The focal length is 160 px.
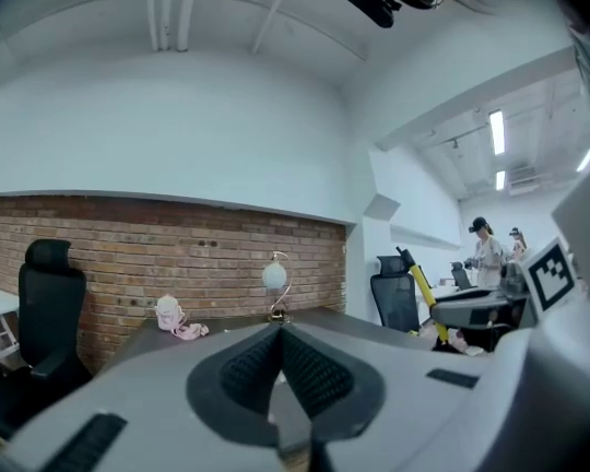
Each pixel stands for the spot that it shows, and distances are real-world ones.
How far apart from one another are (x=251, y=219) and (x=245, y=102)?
0.871m

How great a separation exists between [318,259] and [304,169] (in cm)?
67.2

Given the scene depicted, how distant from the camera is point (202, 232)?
0.872 meters

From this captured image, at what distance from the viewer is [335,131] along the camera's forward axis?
1410 millimetres

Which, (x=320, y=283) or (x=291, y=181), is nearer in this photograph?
(x=291, y=181)

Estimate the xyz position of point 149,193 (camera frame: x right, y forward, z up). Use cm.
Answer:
(-72.5, 63.9, 22.0)

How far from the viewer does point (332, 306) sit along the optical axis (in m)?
1.261

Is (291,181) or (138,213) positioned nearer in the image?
(138,213)

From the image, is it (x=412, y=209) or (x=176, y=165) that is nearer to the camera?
(x=176, y=165)

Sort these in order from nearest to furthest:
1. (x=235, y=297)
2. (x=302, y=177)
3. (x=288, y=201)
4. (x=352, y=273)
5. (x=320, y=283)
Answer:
(x=235, y=297)
(x=288, y=201)
(x=302, y=177)
(x=320, y=283)
(x=352, y=273)

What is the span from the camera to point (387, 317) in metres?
1.016

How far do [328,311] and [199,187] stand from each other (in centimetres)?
111.0

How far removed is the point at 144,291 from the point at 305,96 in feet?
6.449

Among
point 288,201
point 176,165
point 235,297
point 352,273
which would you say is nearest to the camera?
point 176,165

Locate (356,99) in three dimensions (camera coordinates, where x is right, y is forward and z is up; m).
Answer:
(0.698, 1.483, 1.494)

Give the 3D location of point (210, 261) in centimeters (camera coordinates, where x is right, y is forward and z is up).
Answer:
(-48.7, 86.9, -14.7)

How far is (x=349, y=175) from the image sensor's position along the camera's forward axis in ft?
4.547

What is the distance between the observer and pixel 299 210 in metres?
1.065

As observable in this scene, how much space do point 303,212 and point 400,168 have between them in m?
1.935

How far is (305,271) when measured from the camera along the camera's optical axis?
118.0cm

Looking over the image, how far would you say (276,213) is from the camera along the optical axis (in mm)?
1059

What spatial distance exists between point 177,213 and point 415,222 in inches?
104.07

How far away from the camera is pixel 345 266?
139.0cm
